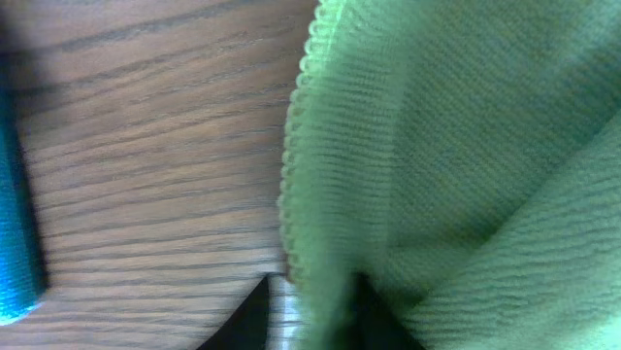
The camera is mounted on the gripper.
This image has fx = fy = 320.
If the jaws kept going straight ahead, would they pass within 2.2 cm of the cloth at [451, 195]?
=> No
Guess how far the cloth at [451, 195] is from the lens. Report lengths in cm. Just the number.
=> 8.7
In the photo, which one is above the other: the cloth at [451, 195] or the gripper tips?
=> The cloth at [451, 195]
